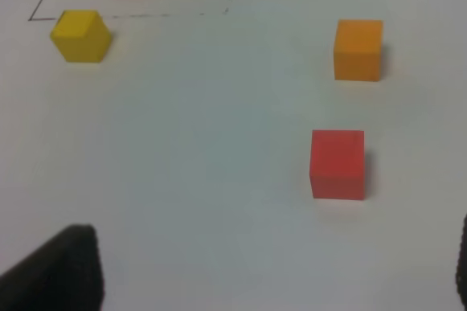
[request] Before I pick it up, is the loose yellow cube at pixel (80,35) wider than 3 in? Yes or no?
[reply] no
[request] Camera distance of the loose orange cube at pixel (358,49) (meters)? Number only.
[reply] 0.429
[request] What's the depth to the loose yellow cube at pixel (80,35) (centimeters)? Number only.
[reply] 49.9
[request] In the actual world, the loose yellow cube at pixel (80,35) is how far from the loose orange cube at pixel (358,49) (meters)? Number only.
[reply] 0.278
